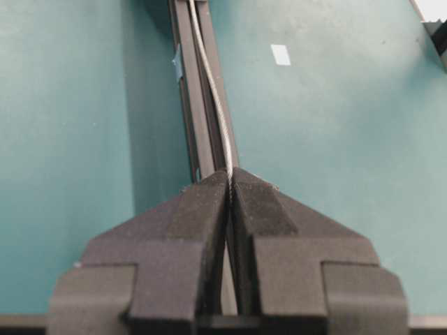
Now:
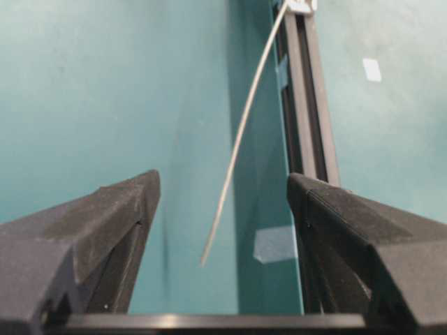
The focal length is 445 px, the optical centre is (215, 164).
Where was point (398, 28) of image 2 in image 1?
[306, 10]
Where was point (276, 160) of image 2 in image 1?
[179, 157]
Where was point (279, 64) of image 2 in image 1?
[174, 53]
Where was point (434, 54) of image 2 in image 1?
[344, 34]
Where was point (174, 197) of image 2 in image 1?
[66, 208]
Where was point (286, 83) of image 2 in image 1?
[181, 72]
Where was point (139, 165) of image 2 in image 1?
[24, 177]
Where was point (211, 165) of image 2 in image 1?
[107, 169]
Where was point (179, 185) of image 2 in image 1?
[70, 195]
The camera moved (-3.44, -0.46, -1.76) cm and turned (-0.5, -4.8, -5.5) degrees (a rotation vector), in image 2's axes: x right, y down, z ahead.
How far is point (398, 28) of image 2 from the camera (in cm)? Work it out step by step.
Same point in image 1: (306, 10)
Lens distortion: small
Corrected for the turn = (306, 10) rotated by (0.5, 4.8, 5.5) degrees = (361, 14)
Shift in x = 361 - 398 = -37 px
Pixels from centre = 361 - 215 = 146 px
Depth = (focal length · move right - pixels from centre · move ahead) / shift = (445 · (-3.44) - 146 · (-1.76)) / (-37) = (-1530.8 - (-256.96)) / (-37) = -1273.84 / (-37) = 34.4 cm
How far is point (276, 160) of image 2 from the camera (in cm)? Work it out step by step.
Same point in image 1: (179, 157)
Lens distortion: small
Corrected for the turn = (179, 157) rotated by (0.5, 4.8, 5.5) degrees = (217, 152)
Shift in x = 217 - 276 = -59 px
Pixels from centre = 217 - 215 = 2 px
Depth = (focal length · move right - pixels from centre · move ahead) / shift = (445 · (-3.44) - 2 · (-1.76)) / (-59) = (-1530.8 - (-3.52)) / (-59) = -1527.28 / (-59) = 25.9 cm
